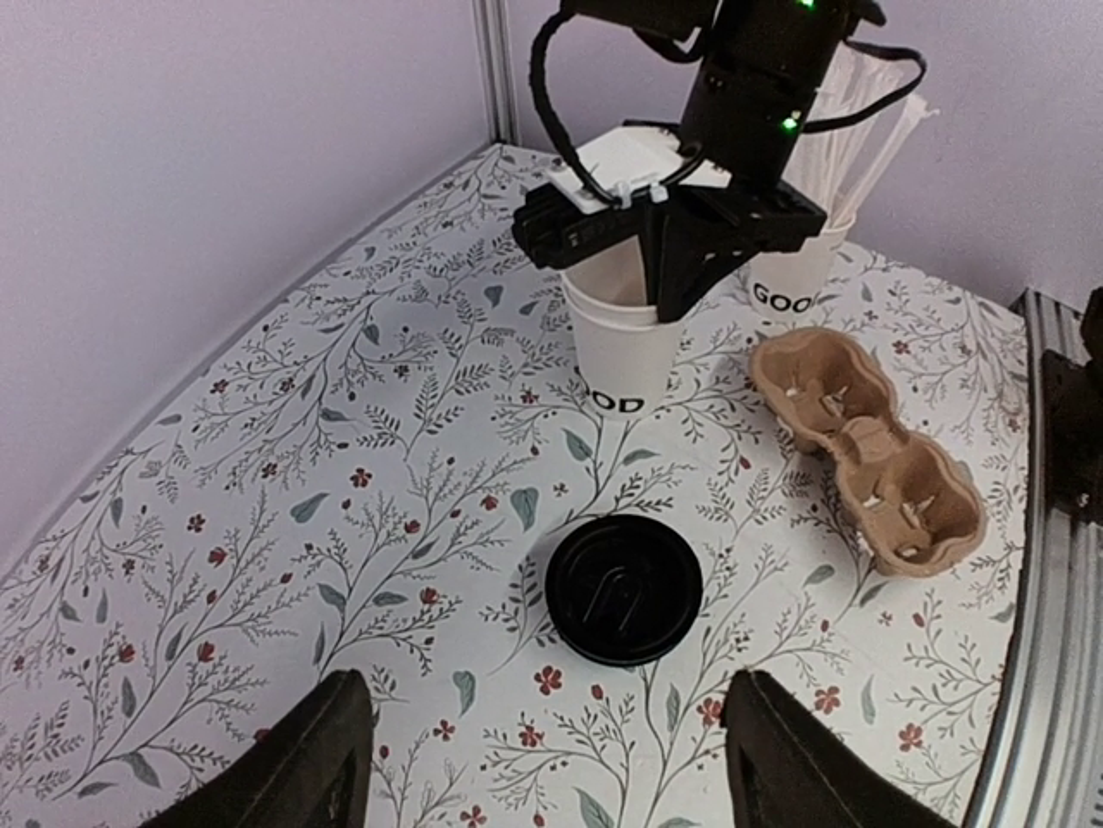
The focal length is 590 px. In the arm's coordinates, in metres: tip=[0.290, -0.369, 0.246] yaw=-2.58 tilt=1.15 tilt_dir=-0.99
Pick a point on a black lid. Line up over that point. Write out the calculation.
Black lid: at (623, 587)
Spot straight below the gripper: (567, 784)
Error right in the image ≈ 0.034 m
Error up in the image ≈ 0.113 m
Image right, in the arm's axes = (cos(yaw), sin(yaw)) = (cos(-2.58), sin(-2.58)) = (-0.846, -0.533)
Image up, in the arm's axes = (-sin(yaw), cos(yaw)) = (0.533, -0.846)
Move = error right × image right + error up × image up = 0.034 × (-0.846, -0.533) + 0.113 × (0.533, -0.846) = (0.031, -0.114) m
Target = tip + move = (0.290, -0.369) + (0.031, -0.114) = (0.321, -0.483) m
Length of the move = √(0.031² + (-0.114)²) = 0.118 m
Lined up before moving (within 0.02 m)? 0.118 ≥ 0.02, so no
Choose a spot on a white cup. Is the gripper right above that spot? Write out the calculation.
White cup: at (786, 283)
Spot straight below the gripper: (567, 784)
Error right in the image ≈ 0.194 m
Error up in the image ≈ 0.355 m
Image right, in the arm's axes = (cos(yaw), sin(yaw)) = (cos(-2.58), sin(-2.58)) = (-0.846, -0.533)
Image up, in the arm's axes = (-sin(yaw), cos(yaw)) = (0.533, -0.846)
Move = error right × image right + error up × image up = 0.194 × (-0.846, -0.533) + 0.355 × (0.533, -0.846) = (0.025, -0.404) m
Target = tip + move = (0.290, -0.369) + (0.025, -0.404) = (0.315, -0.773) m
Length of the move = √(0.025² + (-0.404)²) = 0.405 m
Lined up (within 0.02 m)? 0.405 ≥ 0.02, so no
